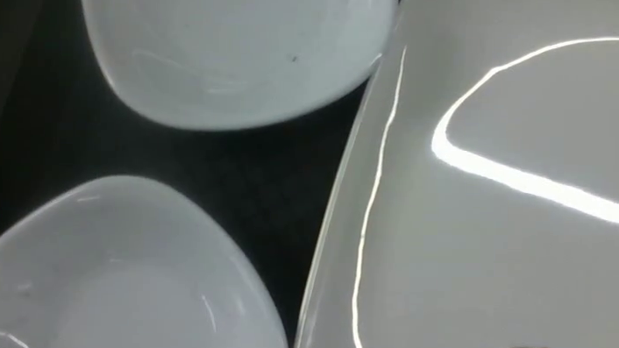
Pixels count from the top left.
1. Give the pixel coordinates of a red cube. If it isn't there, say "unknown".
unknown
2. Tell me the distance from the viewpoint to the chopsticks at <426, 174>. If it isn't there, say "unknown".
unknown
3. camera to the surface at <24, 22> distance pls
33.3 cm
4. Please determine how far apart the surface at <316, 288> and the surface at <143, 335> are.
7.2 cm
